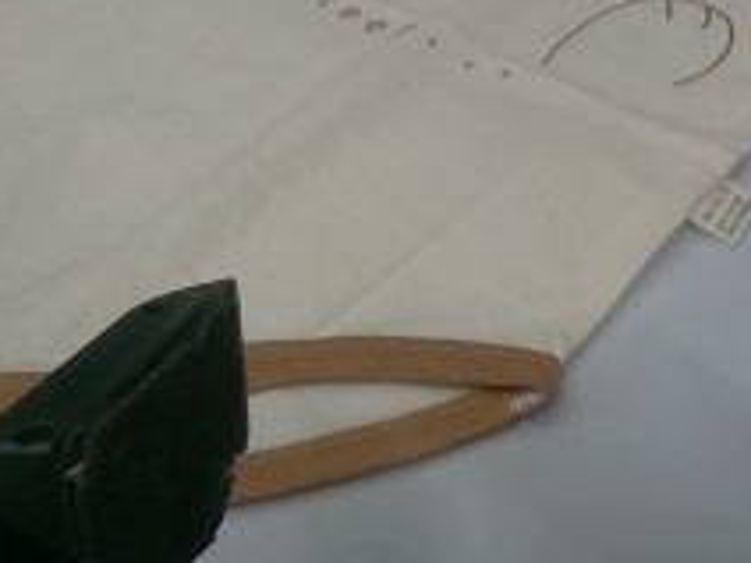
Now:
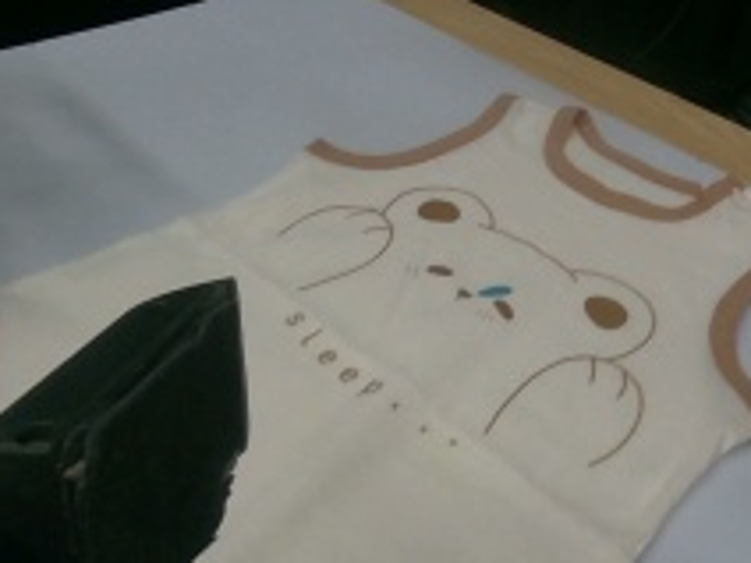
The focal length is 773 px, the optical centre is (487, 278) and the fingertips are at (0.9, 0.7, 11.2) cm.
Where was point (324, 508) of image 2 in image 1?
[353, 132]
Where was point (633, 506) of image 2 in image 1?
[733, 114]
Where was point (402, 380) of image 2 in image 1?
[439, 23]
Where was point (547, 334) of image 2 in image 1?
out of view
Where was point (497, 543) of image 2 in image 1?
[568, 151]
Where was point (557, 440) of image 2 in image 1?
[633, 65]
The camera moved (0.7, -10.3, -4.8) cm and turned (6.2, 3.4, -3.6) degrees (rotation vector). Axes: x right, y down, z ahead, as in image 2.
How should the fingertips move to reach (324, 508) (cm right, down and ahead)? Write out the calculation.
Same point in image 1: (353, 132)
Lens distortion: small
Corrected for the turn = (353, 132) rotated by (-6.2, -3.4, 3.6) degrees = (314, 207)
Parallax in y = 207 - 508 = -301 px
Pixels from centre = 207 - 278 = -71 px
Depth = (focal length * move down - pixels from centre * move ahead) / parallax = (773 * (-10.3) - (-71) * (-4.8)) / (-301) = (-7961.9 - 340.8) / (-301) = -8302.7 / (-301) = 27.6 cm
Right of the camera = (x - centre x) * depth / focal length = (324 - 487) * 27.6 / 773 = -5.8 cm
Down from the camera = (y - centre y) * depth / focal length = (508 - 278) * 27.6 / 773 = 8.2 cm
Offset = (right, down, depth) - fingertips = (-5.8, 8.2, 27.6) - (0.9, 0.7, 11.2) = (-6.7, 7.5, 16.4) cm
Between the fingers? no
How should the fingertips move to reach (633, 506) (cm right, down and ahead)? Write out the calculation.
Same point in image 1: (733, 114)
Lens distortion: small
Corrected for the turn = (733, 114) rotated by (-6.2, -3.4, 3.6) degrees = (687, 216)
Parallax in y = 216 - 506 = -290 px
Pixels from centre = 216 - 278 = -62 px
Depth = (focal length * move down - pixels from centre * move ahead) / parallax = (773 * (-10.3) - (-62) * (-4.8)) / (-290) = (-7961.9 - 297.6) / (-290) = -8259.5 / (-290) = 28.5 cm
Right of the camera = (x - centre x) * depth / focal length = (633 - 487) * 28.5 / 773 = 5.4 cm
Down from the camera = (y - centre y) * depth / focal length = (506 - 278) * 28.5 / 773 = 8.4 cm
Offset = (right, down, depth) - fingertips = (5.4, 8.4, 28.5) - (0.9, 0.7, 11.2) = (4.5, 7.7, 17.3) cm
Between the fingers? no
